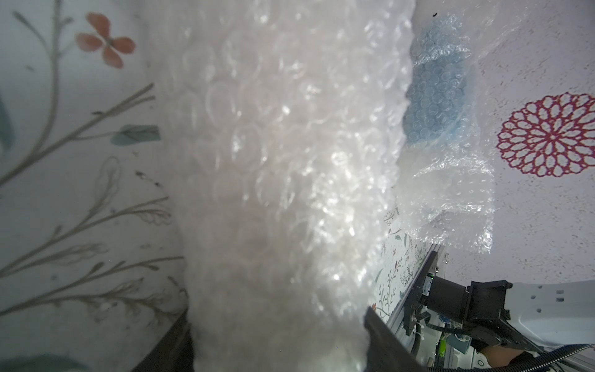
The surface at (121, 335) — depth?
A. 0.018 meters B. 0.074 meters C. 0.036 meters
B.
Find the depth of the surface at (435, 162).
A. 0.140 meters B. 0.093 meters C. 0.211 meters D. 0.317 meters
C.
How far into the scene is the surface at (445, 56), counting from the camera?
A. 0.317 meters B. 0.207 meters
B.
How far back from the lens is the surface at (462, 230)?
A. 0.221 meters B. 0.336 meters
A.
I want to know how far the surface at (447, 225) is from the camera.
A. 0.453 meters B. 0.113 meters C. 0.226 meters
C.
